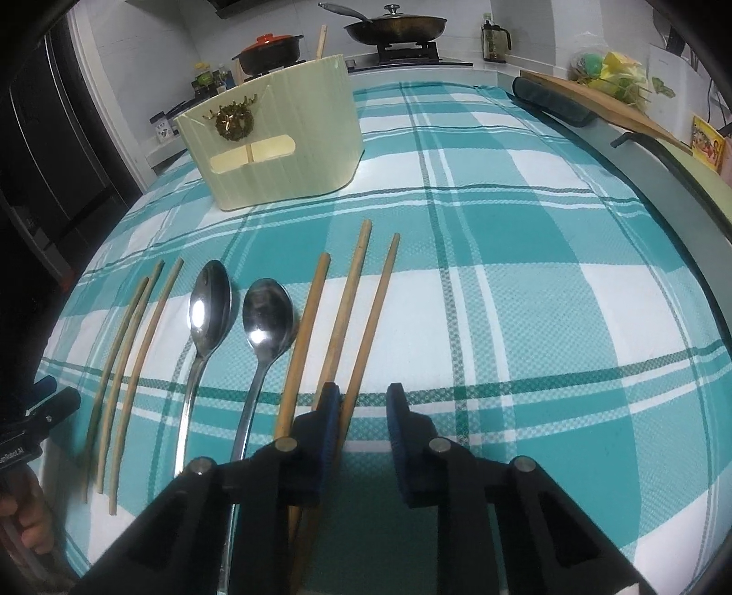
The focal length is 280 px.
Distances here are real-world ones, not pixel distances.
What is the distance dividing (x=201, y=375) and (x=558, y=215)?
283 millimetres

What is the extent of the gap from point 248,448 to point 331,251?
136 millimetres

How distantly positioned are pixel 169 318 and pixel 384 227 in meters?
0.184

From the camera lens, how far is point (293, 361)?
14.2 centimetres

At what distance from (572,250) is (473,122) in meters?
0.277

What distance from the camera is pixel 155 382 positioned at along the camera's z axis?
15.4 centimetres

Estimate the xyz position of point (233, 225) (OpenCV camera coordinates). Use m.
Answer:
(-0.124, -0.089, 0.244)

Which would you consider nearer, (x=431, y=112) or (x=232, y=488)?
(x=232, y=488)

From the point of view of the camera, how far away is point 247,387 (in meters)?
0.143

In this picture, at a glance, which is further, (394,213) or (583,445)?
(394,213)

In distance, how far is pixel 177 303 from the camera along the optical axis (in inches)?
7.72

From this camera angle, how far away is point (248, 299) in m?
0.149

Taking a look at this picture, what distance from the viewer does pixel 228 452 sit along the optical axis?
0.122 metres

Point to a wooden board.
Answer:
(608, 105)

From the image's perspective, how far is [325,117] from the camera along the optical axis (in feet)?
0.615

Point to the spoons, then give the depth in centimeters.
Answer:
[265,320], 14.4 centimeters

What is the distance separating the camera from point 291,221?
0.227 m

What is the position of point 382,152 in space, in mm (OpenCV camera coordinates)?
(24, -182, 274)

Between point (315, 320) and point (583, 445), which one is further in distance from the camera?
point (315, 320)
